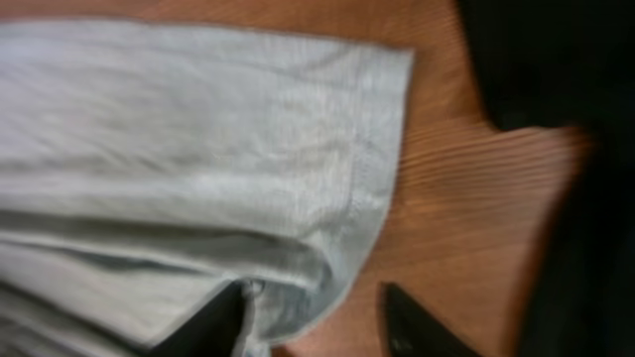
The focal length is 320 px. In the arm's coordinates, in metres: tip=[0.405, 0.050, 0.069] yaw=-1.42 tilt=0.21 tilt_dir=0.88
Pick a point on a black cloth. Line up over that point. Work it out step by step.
Black cloth: pixel (552, 46)
Where the gripper would land: (336, 204)
Error right in the image ≈ 0.089 m
Error up in the image ≈ 0.078 m
Image right, in the arm's axes = (cos(yaw), sin(yaw)) = (cos(-1.42), sin(-1.42)) = (0.150, -0.989)
Image up, in the arm's axes = (-sin(yaw), cos(yaw)) = (0.989, 0.150)
Move = error right × image right + error up × image up = 0.089 × (0.150, -0.989) + 0.078 × (0.989, 0.150) = (0.090, -0.076) m
Goal = tip + move = (0.405, 0.050) + (0.090, -0.076) = (0.495, -0.026) m
Length of the move = √(0.090² + (-0.076)²) = 0.118 m
Lined up already (within 0.02 m)? 0.118 ≥ 0.02, so no
